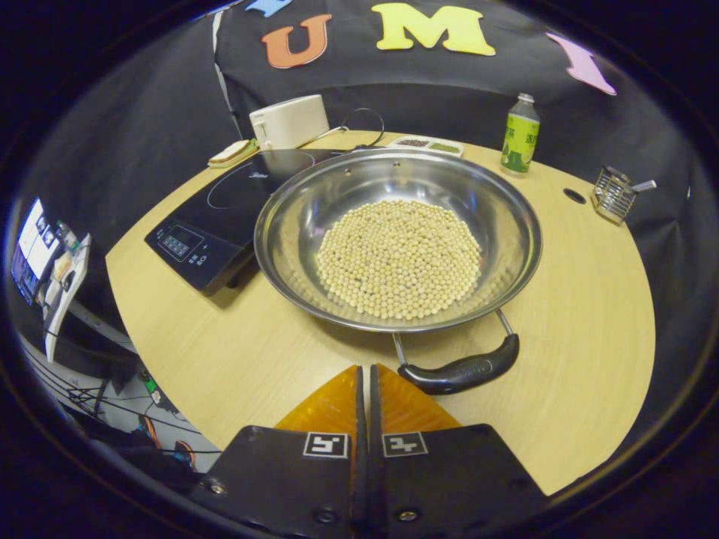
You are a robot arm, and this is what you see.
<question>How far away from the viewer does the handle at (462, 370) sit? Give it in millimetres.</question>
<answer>The camera is 124 mm from the handle at (462, 370).</answer>
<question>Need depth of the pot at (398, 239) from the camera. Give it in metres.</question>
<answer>Depth: 0.271 m.</answer>
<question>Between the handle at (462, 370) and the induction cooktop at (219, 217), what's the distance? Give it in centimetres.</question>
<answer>Best guess: 34.4 cm.</answer>
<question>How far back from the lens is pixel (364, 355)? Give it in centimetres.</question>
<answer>Pixel (364, 355) sits about 20.1 cm away.</answer>
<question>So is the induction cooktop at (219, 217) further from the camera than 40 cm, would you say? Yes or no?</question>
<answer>no</answer>
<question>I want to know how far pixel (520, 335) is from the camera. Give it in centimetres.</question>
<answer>It's roughly 18.8 cm from the lens.</answer>
